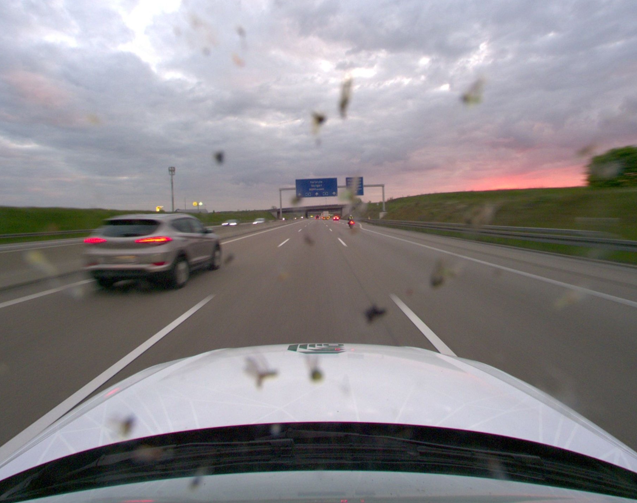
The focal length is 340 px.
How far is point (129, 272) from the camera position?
18.1ft

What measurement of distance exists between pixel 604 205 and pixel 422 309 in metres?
17.5

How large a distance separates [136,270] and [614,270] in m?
11.2

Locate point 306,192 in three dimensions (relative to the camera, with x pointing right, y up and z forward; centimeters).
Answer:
(-274, 1286, 7382)

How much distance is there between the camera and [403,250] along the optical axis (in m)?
14.8

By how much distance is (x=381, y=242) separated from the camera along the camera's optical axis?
1958cm

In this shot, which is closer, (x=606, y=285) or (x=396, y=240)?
(x=606, y=285)

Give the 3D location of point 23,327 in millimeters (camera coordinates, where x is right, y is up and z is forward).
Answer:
(-4162, -1036, 4875)

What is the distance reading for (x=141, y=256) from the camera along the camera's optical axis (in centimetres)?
582

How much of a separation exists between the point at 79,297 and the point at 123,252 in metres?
1.00

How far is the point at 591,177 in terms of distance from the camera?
5352 cm

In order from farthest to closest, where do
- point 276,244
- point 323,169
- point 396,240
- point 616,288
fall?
1. point 323,169
2. point 396,240
3. point 276,244
4. point 616,288

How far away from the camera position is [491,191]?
225ft

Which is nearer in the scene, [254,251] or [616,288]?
[616,288]

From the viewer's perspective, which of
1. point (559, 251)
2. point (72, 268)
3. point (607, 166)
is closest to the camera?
point (72, 268)

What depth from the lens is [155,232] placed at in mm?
6528

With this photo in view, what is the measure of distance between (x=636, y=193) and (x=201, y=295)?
20.2m

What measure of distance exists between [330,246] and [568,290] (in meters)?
11.4

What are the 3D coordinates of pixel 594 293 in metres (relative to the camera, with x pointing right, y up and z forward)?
(5.10, -0.75, 6.62)

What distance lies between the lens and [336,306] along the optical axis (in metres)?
5.86

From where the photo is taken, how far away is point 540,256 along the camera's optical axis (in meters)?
12.2

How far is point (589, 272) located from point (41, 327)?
37.7 feet

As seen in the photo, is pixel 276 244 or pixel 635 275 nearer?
pixel 635 275
